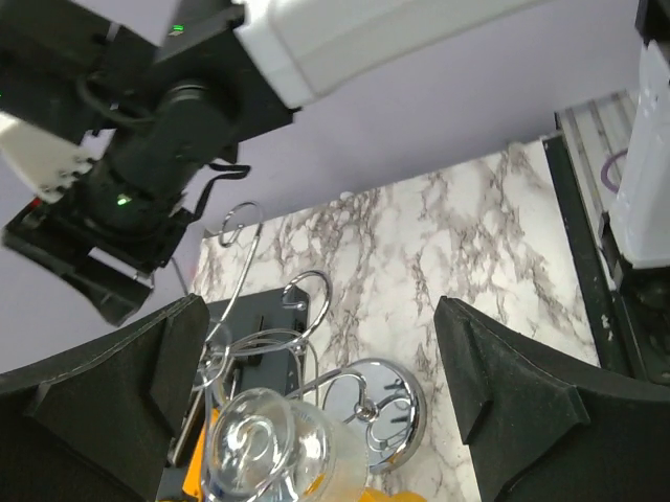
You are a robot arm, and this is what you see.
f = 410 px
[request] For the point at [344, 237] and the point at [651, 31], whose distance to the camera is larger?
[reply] The point at [344, 237] is deeper.
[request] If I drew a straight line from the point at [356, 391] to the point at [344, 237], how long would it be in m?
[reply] Around 0.271m, point to point.
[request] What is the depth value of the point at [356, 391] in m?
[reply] 0.569m or so.
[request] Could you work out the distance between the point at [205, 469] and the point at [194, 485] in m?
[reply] approx 0.369m
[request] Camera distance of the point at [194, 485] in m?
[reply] 0.571m, roughly.
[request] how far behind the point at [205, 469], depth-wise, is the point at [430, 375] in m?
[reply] It's 0.273m farther away.
